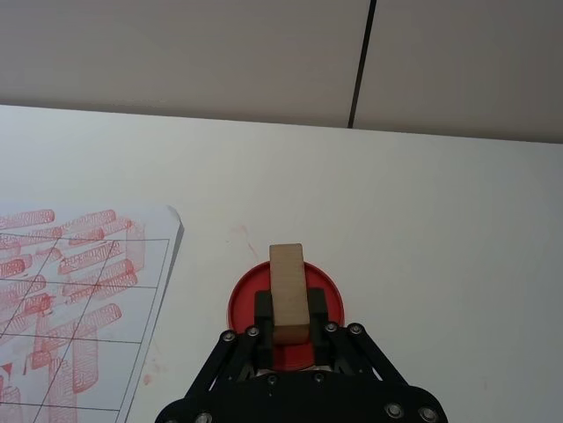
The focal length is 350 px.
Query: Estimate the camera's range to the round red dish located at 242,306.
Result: 18.9 centimeters.
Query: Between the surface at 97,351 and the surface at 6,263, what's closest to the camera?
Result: The surface at 97,351.
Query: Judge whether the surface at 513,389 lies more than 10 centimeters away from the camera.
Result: Yes.
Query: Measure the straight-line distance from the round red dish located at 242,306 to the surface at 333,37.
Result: 22.6 centimeters.
